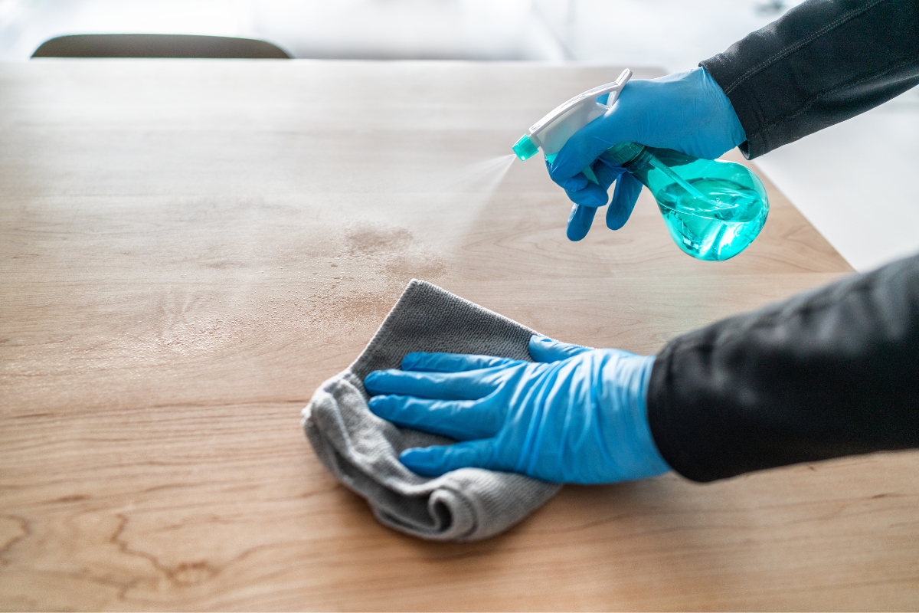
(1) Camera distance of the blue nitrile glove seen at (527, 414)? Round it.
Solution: About 51 centimetres.
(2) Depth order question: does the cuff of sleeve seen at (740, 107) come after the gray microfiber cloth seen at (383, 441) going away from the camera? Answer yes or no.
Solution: yes
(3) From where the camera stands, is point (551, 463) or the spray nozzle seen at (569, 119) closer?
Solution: Point (551, 463) is nearer.
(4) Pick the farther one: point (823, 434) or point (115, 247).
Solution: Point (115, 247) is the farther one.
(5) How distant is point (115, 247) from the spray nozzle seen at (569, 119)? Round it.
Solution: About 38 centimetres.
